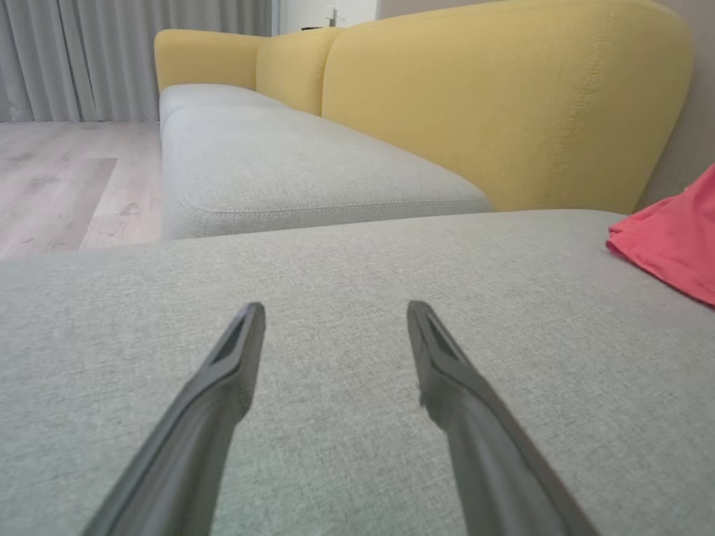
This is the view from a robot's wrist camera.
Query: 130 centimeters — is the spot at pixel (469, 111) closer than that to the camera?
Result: yes
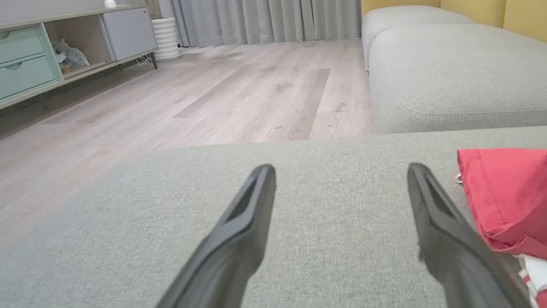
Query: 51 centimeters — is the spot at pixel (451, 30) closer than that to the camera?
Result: no
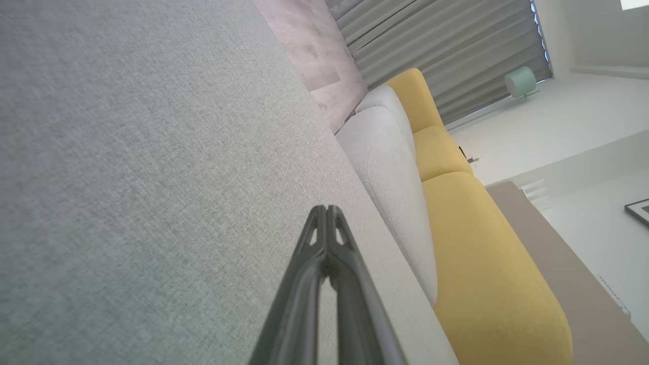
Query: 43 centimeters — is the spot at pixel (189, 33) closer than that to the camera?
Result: yes
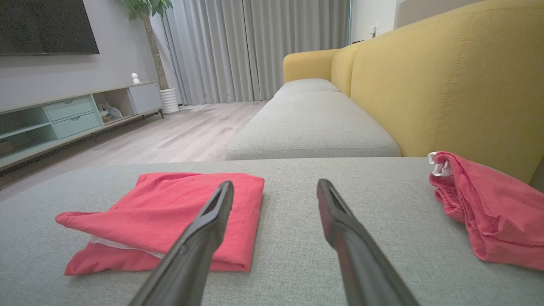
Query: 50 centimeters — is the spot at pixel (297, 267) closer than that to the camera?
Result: yes
